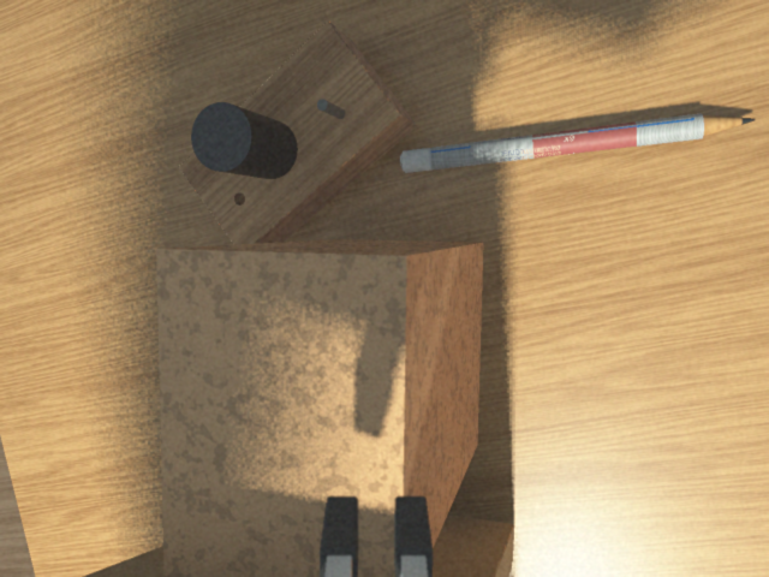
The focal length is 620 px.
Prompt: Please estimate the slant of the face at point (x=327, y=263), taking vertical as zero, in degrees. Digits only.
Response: 90

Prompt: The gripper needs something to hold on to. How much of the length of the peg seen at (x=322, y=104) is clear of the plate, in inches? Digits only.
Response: 0.8

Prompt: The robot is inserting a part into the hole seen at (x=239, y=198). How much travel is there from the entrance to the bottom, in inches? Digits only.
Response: 0.2

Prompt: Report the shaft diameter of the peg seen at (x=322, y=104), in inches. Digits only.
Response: 0.2

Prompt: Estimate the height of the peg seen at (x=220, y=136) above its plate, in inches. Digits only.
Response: 1.6

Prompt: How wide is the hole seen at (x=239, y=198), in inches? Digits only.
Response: 0.2

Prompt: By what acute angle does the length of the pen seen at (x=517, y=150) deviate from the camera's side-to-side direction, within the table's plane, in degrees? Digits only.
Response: 5

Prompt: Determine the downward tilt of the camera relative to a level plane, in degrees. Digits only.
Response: 72

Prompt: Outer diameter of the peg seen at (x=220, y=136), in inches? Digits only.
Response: 1.0

